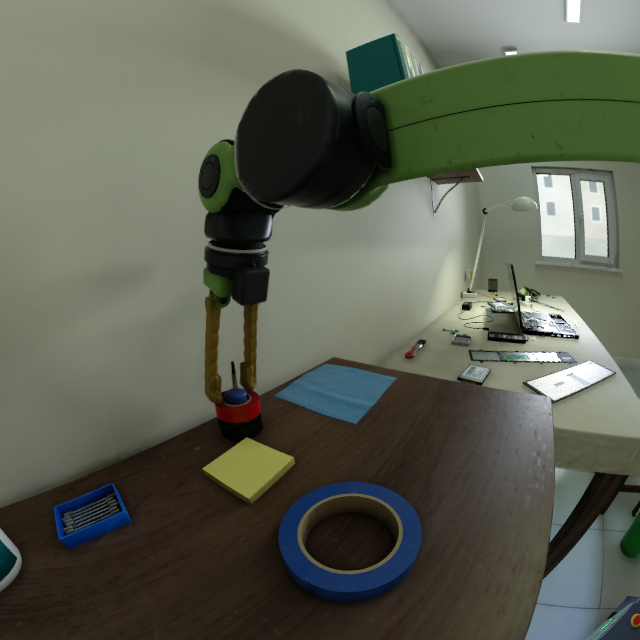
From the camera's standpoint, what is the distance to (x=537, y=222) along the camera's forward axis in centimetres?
209.2

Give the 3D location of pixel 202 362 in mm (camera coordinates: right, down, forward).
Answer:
(-177, 64, 391)

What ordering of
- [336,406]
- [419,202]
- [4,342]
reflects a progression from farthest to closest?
[419,202], [336,406], [4,342]

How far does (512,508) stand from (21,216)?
0.60 meters

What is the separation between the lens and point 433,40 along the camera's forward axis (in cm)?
109.0

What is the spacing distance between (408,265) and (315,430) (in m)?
0.76

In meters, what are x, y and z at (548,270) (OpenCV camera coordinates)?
(2.254, -0.488, 2.076)

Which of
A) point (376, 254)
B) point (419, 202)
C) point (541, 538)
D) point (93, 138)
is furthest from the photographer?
point (419, 202)

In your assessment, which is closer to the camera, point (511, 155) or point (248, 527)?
point (511, 155)

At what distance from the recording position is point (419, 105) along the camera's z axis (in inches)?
5.57

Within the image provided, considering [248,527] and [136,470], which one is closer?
[248,527]

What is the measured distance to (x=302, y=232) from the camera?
0.53 m

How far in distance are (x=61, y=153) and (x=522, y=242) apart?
10.254ft

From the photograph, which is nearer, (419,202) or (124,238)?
(124,238)

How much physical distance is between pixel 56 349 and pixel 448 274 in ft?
5.26

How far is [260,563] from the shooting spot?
16.2cm

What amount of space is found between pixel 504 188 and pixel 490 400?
280.4 centimetres

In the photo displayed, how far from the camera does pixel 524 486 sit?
195 millimetres

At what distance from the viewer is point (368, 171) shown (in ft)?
0.55

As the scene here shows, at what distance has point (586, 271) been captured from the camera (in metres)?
1.80

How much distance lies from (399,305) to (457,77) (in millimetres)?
822

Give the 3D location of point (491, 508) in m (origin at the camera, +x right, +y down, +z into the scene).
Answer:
(0.160, 0.176, 0.184)

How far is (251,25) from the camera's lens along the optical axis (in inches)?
13.02
